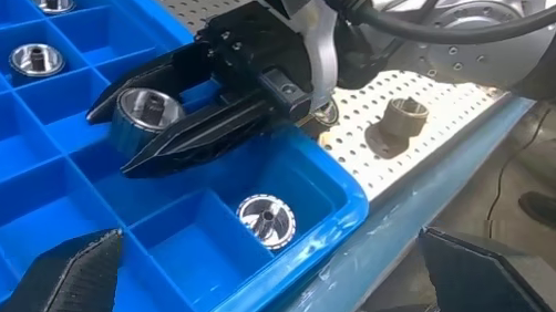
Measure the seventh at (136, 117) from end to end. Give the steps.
True span ≈ 3.5 cm
Edge pixels: (111, 138), (165, 94)
Span in the image = sqrt((165 - 111)^2 + (138 - 94)^2) = 70 px
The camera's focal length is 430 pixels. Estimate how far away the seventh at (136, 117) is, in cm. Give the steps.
Depth = focal length * true span / span in the image = 430 * 3.5 / 70 = 21.5 cm
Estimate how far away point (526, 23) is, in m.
0.17
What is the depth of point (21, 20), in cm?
30.7
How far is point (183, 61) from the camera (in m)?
0.23
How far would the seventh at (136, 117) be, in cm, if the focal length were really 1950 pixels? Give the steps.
Depth = focal length * true span / span in the image = 1950 * 3.5 / 70 = 97.5 cm
